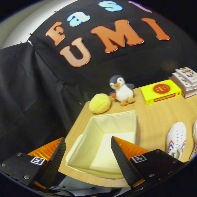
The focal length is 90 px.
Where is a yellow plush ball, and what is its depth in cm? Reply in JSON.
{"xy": [100, 103], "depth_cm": 59.7}
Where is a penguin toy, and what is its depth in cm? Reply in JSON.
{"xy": [122, 90], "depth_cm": 54.9}
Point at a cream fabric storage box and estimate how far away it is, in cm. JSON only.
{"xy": [117, 120], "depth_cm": 34.2}
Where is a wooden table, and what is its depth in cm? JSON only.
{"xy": [155, 117], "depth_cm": 35.6}
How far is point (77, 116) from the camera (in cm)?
114.4
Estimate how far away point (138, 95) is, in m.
0.57
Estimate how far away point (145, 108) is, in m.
0.45
